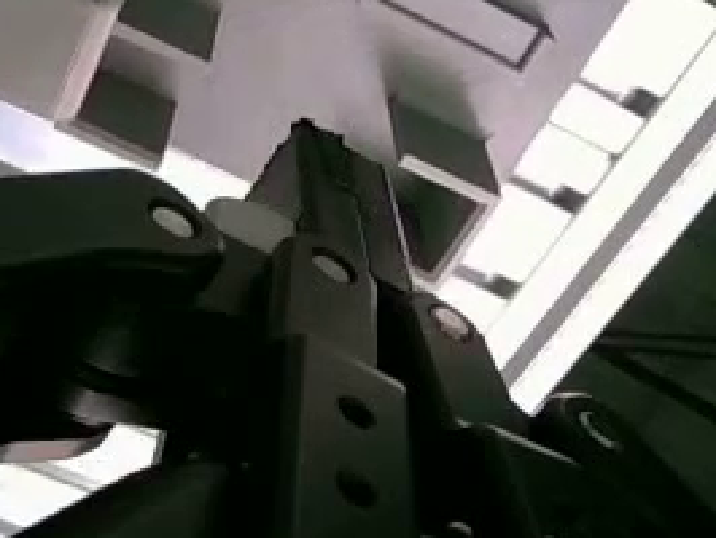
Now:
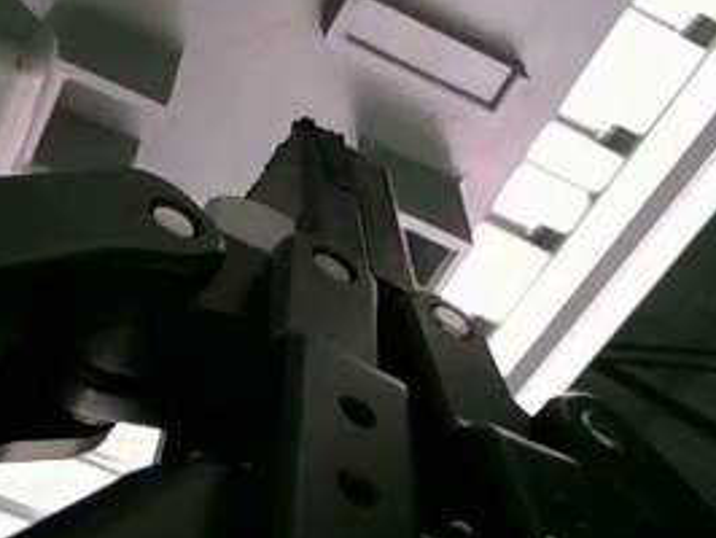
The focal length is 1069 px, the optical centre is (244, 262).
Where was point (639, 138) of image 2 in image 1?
[659, 100]
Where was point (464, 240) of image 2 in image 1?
[492, 194]
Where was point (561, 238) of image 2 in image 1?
[581, 199]
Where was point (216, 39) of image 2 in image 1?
[253, 2]
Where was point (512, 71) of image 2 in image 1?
[538, 32]
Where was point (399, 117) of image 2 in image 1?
[428, 77]
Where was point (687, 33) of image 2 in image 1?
out of view
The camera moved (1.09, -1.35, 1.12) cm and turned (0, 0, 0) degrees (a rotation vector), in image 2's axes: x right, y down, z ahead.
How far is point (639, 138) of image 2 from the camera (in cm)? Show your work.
Match in image 1: (659, 100)
Lens distortion: small
Without the rotation = (659, 100) rotated by (0, 0, 0) degrees = (659, 100)
Parallax in y = 100 - 138 = -38 px
Pixels from centre = 100 - 262 = -162 px
Depth = (focal length * move down - pixels from centre * move ahead) / parallax = (1069 * (-1.35) - (-162) * 1.12) / (-38) = (-1443.15 - (-181.44)) / (-38) = -1261.71 / (-38) = 33.2 cm
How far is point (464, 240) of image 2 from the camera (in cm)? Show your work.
Match in image 1: (492, 194)
Lens distortion: small
Without the rotation = (492, 194) rotated by (0, 0, 0) degrees = (492, 194)
Parallax in y = 194 - 240 = -46 px
Pixels from centre = 194 - 262 = -68 px
Depth = (focal length * move down - pixels from centre * move ahead) / parallax = (1069 * (-1.35) - (-68) * 1.12) / (-46) = (-1443.15 - (-76.16)) / (-46) = -1366.99 / (-46) = 29.7 cm
